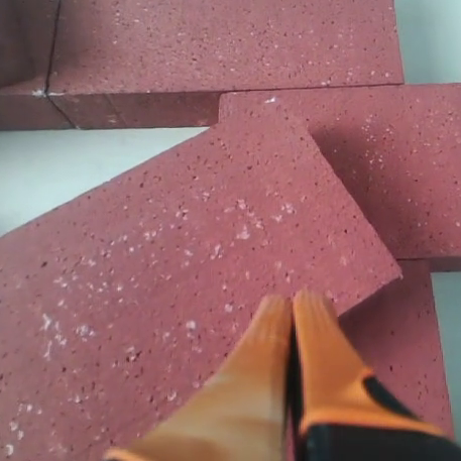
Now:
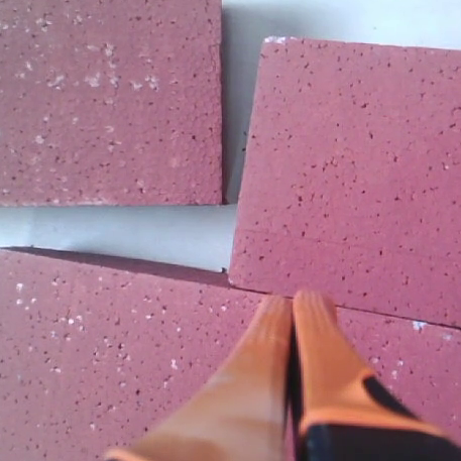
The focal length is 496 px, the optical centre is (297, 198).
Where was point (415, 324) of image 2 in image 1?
out of view
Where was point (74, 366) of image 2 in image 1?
out of view
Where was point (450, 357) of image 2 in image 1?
out of view
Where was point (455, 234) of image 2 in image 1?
hidden
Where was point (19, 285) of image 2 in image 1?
out of view
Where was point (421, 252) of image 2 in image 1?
hidden
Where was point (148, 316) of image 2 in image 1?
out of view
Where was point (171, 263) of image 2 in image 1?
out of view
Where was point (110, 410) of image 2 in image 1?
out of view
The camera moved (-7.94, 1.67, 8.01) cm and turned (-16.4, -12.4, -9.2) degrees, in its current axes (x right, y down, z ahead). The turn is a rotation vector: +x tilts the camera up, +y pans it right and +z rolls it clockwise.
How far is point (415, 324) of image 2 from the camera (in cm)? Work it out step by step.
In image 1: out of view, so can't triangulate
Estimated depth ~ 21.0 cm
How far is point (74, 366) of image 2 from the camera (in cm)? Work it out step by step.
In image 1: out of view, so can't triangulate
Estimated depth ~ 23.4 cm
